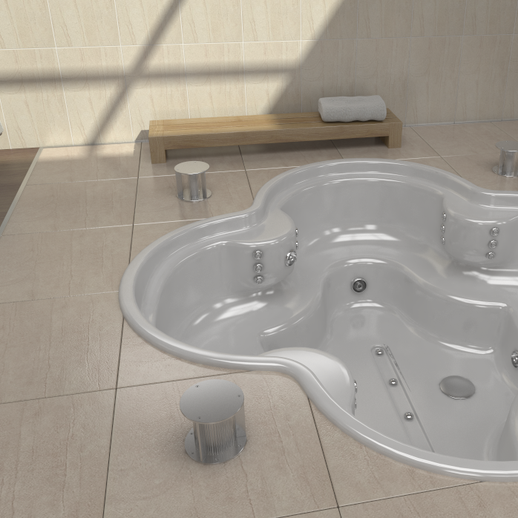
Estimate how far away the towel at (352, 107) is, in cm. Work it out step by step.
Edge pixels: (317, 109), (386, 107)
Physical size ≈ 35.9 cm
Size in pixels = √((386 − 317)² + (109 − 107)²) = 69 px
Focal length ≈ 660 px
Distance from the camera = focal length × physical size ÷ size in pixels = 660 × 35.9 ÷ 69 = 343.4 cm
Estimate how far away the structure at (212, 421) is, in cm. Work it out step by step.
Edge pixels: (212, 379), (212, 463)
Physical size ≈ 20.1 cm
Size in pixels = 463 − 379 = 84 px
Distance from the camera = focal length × physical size ÷ size in pixels = 660 × 20.1 ÷ 84 = 157.9 cm
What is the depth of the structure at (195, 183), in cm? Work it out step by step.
Edge pixels: (193, 160), (193, 201)
Physical size ≈ 17.8 cm
Size in pixels = 201 − 160 = 41 px
Distance from the camera = focal length × physical size ÷ size in pixels = 660 × 17.8 ÷ 41 = 286.5 cm
